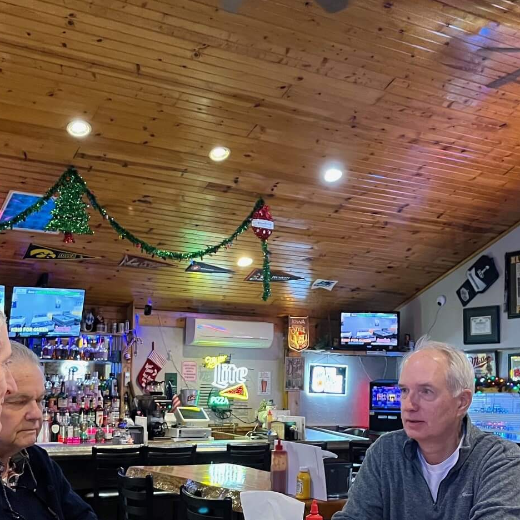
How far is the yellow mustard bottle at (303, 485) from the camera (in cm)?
374.2
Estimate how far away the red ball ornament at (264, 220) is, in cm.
716.0
